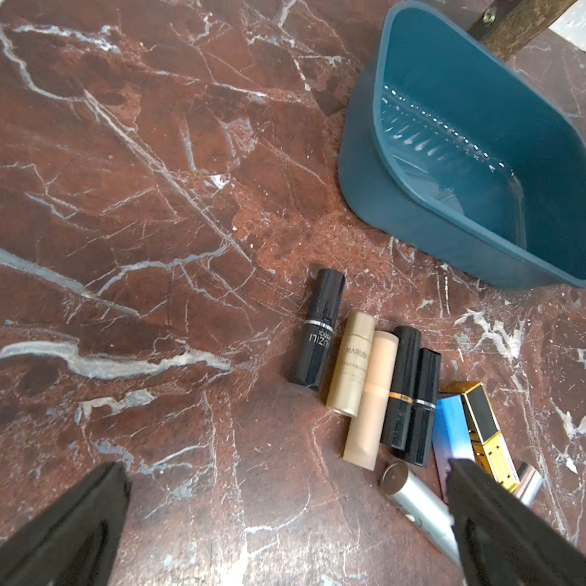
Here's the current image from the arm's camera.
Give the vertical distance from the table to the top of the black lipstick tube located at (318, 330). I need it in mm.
around 20 mm
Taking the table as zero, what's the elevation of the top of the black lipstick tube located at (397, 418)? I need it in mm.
around 19 mm
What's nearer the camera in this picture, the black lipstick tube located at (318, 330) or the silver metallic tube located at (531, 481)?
the black lipstick tube
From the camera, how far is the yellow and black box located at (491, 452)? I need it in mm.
around 242 mm
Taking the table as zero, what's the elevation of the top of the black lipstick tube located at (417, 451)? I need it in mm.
around 19 mm
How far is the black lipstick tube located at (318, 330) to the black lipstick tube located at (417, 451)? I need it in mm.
around 104 mm
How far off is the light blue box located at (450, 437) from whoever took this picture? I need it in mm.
around 232 mm
